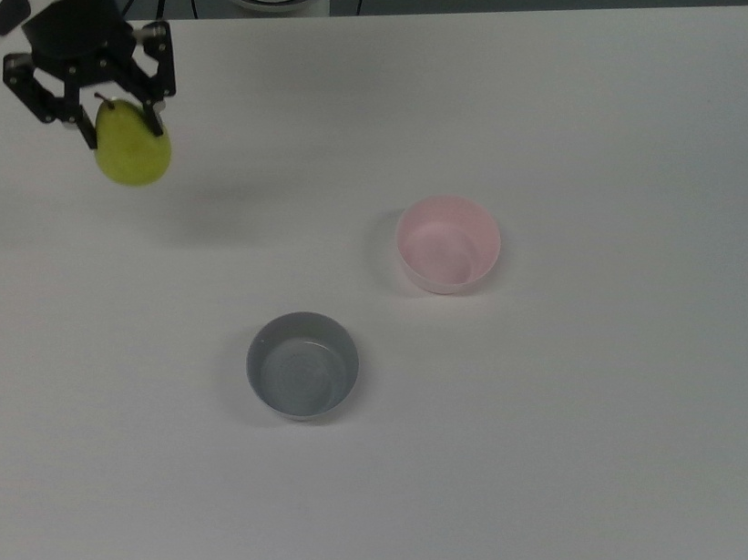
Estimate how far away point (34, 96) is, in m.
0.674
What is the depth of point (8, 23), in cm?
54.8
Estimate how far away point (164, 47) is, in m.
0.658
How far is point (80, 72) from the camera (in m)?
0.664
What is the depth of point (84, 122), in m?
0.717
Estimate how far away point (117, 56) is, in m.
0.658
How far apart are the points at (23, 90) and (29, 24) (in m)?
0.083
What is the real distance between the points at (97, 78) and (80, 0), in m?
0.094
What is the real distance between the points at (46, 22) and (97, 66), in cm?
7.5
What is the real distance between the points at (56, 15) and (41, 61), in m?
0.072
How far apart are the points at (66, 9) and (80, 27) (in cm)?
1.8
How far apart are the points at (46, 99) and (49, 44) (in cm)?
9.8
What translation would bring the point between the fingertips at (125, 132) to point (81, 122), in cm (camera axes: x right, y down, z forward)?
-2.9, -0.1, -3.5
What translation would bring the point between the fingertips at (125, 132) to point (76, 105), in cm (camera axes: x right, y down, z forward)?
-2.8, -1.1, -5.4
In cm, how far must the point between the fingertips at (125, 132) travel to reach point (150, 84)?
6.4
